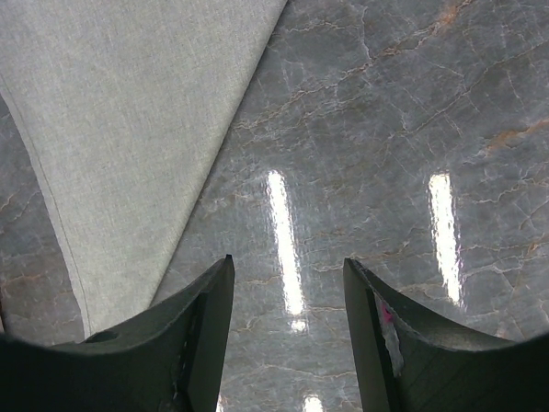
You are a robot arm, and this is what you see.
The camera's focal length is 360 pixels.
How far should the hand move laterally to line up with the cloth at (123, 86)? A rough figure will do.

Left 163 millimeters.

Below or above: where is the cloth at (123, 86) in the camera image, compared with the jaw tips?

Above.

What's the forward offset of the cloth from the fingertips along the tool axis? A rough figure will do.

~245 millimeters.

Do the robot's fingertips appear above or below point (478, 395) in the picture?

Above.

